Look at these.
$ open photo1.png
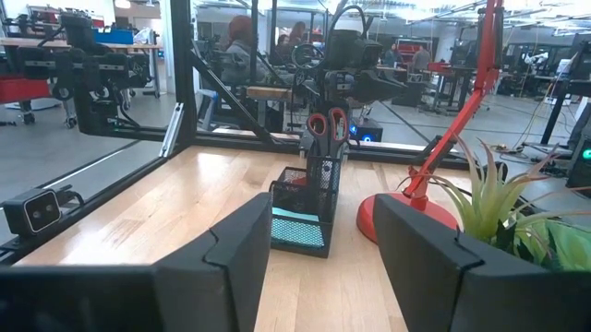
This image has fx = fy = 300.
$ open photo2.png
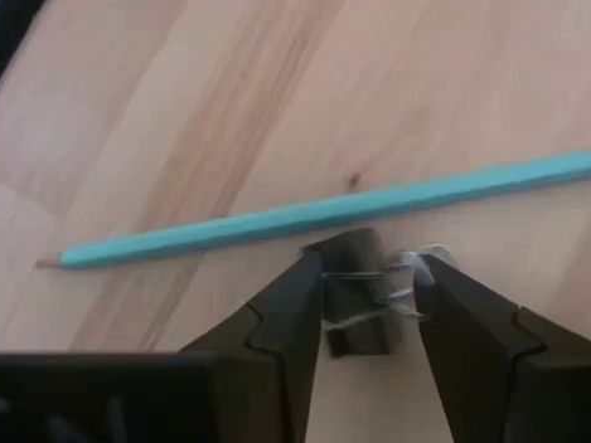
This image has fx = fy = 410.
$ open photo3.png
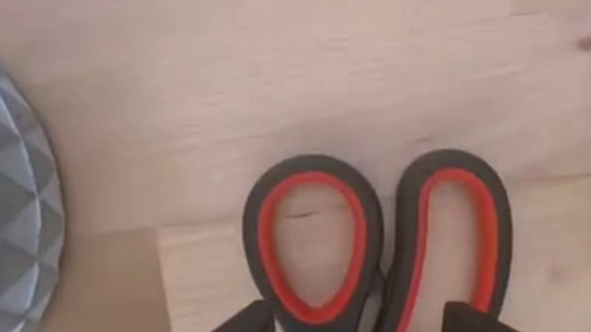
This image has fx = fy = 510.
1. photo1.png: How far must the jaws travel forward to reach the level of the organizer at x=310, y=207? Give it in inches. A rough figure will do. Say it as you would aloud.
thirteen inches
